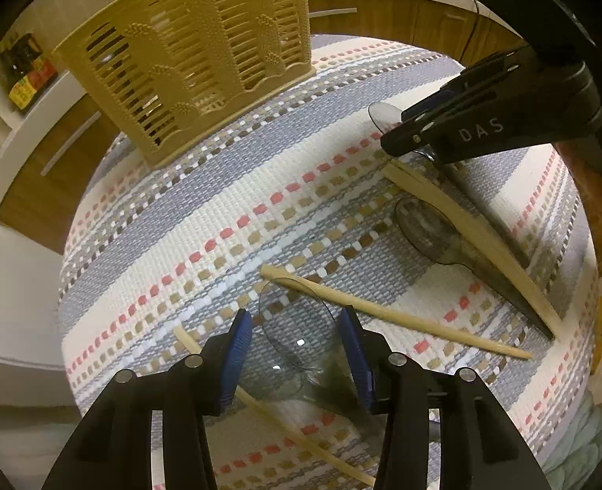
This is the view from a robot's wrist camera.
est. distance the tan slatted utensil basket near <186, 67> to the point at <394, 447> (cm): 21.3
farthest of the tan slatted utensil basket near <186, 67> and the point at <93, 237>: point at <93, 237>
the point at <270, 445> observed depth (cm): 10.2
farther of the point at <279, 371> and the point at <258, 236>: point at <258, 236>
